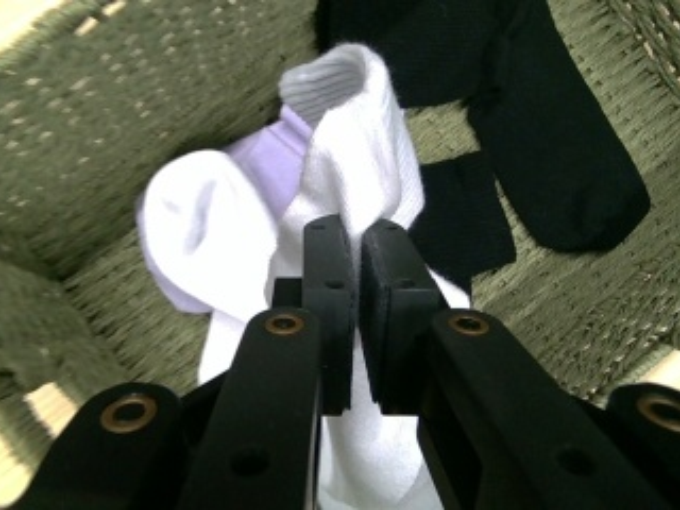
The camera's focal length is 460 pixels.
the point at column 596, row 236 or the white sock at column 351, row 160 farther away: The point at column 596, row 236.
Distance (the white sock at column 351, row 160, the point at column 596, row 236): 22.7 centimetres.
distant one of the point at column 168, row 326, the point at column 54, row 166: The point at column 168, row 326.
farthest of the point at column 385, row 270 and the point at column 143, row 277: The point at column 143, row 277.
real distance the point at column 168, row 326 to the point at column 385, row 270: 20.4 centimetres.
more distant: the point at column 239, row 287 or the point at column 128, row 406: The point at column 239, row 287.
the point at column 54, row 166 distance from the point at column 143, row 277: 7.5 centimetres.
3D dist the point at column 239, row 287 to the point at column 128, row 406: 17.2 centimetres.
